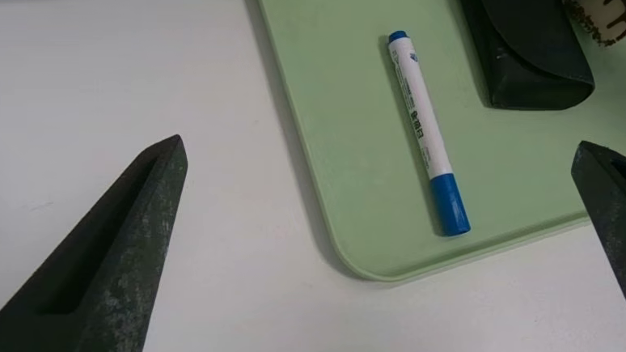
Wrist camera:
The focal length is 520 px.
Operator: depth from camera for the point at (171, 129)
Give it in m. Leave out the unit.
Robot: 0.317
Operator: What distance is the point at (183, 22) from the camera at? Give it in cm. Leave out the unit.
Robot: 34.2
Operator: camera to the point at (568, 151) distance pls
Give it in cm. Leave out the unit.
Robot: 37.4
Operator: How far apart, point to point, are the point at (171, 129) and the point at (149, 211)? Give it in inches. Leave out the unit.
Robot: 8.9
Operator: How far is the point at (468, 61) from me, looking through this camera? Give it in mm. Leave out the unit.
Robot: 380
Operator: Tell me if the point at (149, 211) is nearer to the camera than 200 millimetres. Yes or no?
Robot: yes
